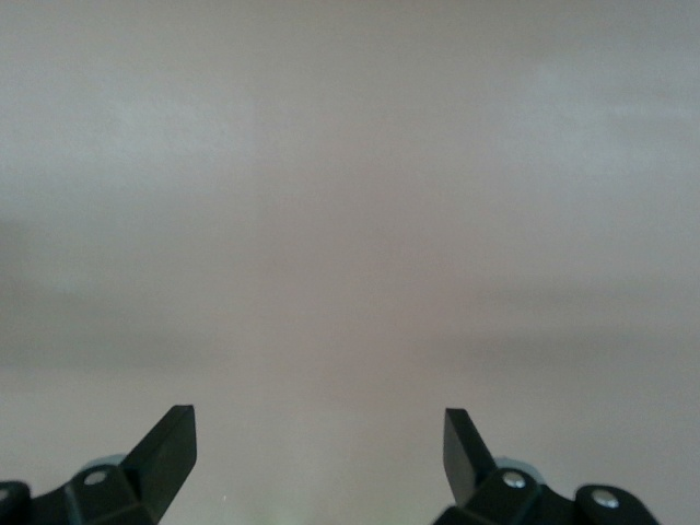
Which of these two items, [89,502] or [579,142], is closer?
[89,502]

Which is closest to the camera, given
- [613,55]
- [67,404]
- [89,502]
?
[89,502]

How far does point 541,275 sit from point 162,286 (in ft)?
1.70

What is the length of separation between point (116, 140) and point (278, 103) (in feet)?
0.72

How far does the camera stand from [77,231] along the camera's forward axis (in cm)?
57.1

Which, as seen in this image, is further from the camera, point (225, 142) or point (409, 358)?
point (409, 358)

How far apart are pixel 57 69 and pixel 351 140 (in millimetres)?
387

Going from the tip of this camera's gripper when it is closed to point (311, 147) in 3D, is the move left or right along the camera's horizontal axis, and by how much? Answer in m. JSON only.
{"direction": "left", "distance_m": 0.043}

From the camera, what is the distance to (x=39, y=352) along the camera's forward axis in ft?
1.98

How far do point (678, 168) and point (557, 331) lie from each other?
0.852 ft

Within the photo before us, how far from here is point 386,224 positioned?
56.1 cm

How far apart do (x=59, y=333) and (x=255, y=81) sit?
0.45 metres

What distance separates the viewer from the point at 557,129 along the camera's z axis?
53.5 cm

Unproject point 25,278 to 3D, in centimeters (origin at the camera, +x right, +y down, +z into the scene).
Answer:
(-45.6, 2.0, 58.5)

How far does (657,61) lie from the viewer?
51.9 centimetres

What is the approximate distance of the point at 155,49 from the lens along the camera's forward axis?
0.53 metres

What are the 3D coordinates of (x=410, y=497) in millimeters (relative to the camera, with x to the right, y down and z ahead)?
(87, 349, 630)

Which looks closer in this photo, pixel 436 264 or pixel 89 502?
pixel 89 502

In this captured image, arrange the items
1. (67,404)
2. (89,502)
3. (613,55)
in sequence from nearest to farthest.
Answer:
(89,502) < (613,55) < (67,404)

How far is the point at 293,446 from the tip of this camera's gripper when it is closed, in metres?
0.51

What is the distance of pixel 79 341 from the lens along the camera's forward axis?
599 millimetres

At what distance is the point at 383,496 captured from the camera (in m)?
0.63

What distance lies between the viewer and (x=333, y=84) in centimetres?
53.2

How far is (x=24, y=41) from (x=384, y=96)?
18.09 inches

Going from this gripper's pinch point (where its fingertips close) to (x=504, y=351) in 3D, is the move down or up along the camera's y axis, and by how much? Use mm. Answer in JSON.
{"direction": "down", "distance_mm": 62}

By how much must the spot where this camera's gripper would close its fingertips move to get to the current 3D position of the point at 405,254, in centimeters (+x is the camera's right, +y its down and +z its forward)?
(8.1, -7.3, 40.3)

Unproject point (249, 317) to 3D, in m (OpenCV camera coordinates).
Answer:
(-0.143, 0.074, 0.587)
